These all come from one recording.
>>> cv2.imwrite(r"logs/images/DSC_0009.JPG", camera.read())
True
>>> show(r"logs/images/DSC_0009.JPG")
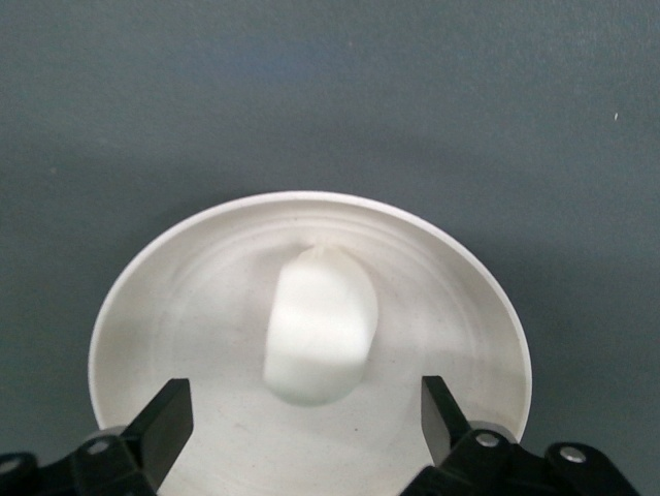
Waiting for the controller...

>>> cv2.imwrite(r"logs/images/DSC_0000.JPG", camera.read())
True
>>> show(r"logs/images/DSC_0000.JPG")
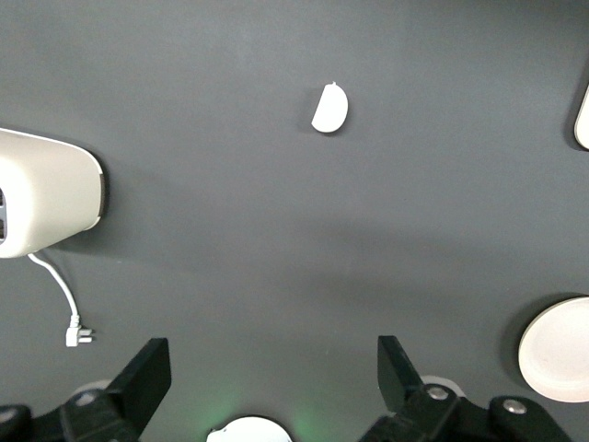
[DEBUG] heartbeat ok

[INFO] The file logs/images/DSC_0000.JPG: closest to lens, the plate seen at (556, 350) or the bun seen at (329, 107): bun
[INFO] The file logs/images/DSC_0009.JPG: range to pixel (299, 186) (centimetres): 17.6
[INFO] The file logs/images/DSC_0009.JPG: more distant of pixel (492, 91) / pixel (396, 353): pixel (396, 353)
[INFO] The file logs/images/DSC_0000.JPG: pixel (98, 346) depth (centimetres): 65.4
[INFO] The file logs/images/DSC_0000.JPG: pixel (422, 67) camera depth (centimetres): 49.3
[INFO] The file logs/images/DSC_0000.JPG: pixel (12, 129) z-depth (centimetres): 54.9
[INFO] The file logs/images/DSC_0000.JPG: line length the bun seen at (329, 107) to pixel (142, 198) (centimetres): 32.5
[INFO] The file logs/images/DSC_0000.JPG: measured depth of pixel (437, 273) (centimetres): 57.6
